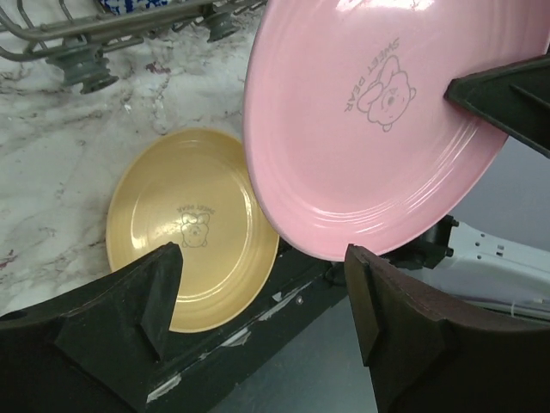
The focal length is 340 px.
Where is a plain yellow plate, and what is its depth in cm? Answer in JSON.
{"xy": [186, 194], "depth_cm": 34.1}
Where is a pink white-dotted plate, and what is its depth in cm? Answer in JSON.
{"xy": [362, 157], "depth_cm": 20.6}
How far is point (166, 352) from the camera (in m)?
0.33
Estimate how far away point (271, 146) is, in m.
0.16
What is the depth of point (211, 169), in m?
0.36
